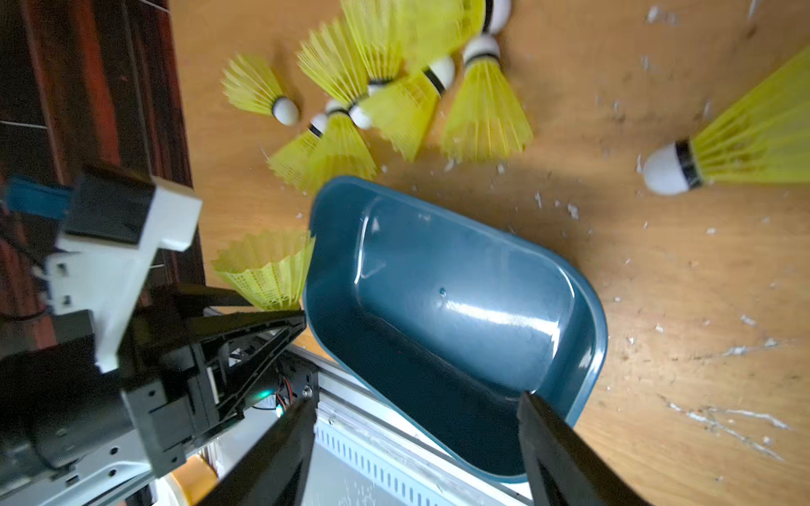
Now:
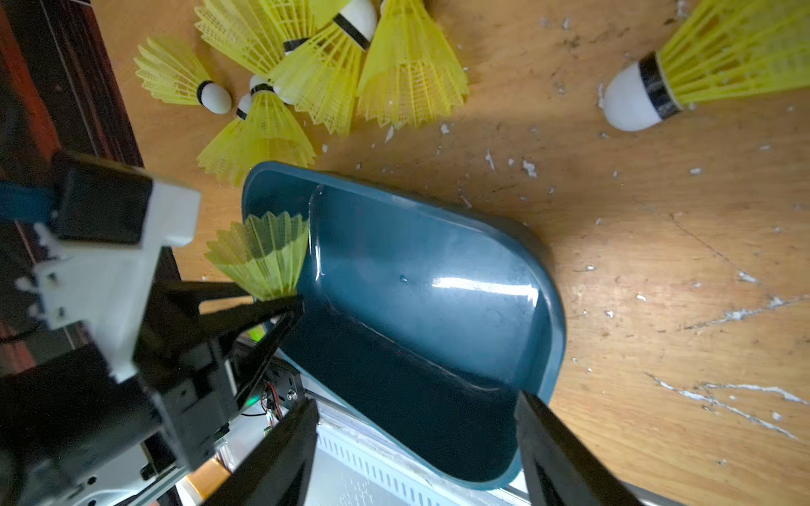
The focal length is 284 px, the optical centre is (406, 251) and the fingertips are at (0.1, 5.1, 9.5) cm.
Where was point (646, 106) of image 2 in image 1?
[678, 177]
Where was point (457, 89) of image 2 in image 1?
[517, 139]
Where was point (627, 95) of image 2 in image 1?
[663, 166]
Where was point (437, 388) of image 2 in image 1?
[463, 395]
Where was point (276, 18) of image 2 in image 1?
[366, 58]
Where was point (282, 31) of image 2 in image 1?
[369, 69]
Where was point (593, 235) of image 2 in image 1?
[622, 272]
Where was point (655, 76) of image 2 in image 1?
[685, 156]
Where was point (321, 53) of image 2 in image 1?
[409, 96]
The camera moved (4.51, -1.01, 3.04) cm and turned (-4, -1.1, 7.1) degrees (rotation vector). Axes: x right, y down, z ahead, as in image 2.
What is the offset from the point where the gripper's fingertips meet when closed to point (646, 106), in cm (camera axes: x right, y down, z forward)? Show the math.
Match in image 1: (678, 177)
Lens distortion: small
With the camera's turn undone = (678, 177) rotated by (4, 1.1, -7.1) degrees = (683, 119)
Shift in x = 683 − 646 = 37 px
Pixels from centre = 683 − 406 = 277 px
Depth = (focal length × move right − pixels from centre × move ahead) ÷ shift = (284 × 4.51 − 277 × 3.04) ÷ 37 = (1280.84 − 842.08) ÷ 37 = 438.76 ÷ 37 = 11.9 cm
Right of the camera ≈ 10.1 cm
Down from the camera ≈ -5.7 cm
Offset = (right, down, depth) − fingertips = (10.1, -5.7, 11.9) − (0.1, 5.1, 9.5) = (10.0, -10.8, 2.4) cm
Between the fingers? no
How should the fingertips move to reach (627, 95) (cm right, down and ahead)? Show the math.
Match in image 1: (663, 166)
Lens distortion: small
With the camera's turn undone = (663, 166) rotated by (4, 1.1, -7.1) degrees = (666, 109)
Shift in x = 666 − 627 = 39 px
Pixels from centre = 666 − 406 = 260 px
Depth = (focal length × move right − pixels from centre × move ahead) ÷ shift = (284 × 4.51 − 260 × 3.04) ÷ 39 = (1280.84 − 790.4) ÷ 39 = 490.44 ÷ 39 = 12.6 cm
Right of the camera ≈ 9.8 cm
Down from the camera ≈ -6.5 cm
Offset = (right, down, depth) − fingertips = (9.8, -6.5, 12.6) − (0.1, 5.1, 9.5) = (9.7, -11.6, 3.1) cm
Between the fingers? no
